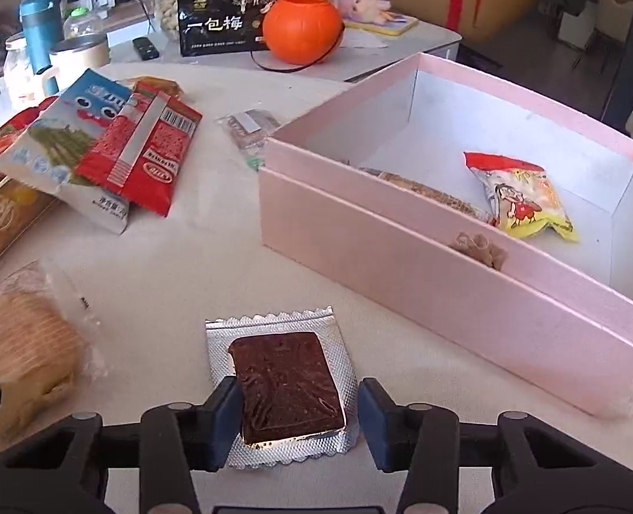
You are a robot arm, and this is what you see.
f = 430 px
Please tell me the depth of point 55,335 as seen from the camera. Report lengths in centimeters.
15.1 cm or so.
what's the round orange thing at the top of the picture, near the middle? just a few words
an orange pumpkin-style bucket
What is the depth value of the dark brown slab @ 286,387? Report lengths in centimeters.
Roughly 14.0 cm.
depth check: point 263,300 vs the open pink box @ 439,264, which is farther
Farther: point 263,300
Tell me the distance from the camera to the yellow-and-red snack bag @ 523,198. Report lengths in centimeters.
26.3 cm, roughly.
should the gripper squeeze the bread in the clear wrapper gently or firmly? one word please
gently
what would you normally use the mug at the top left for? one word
drinking
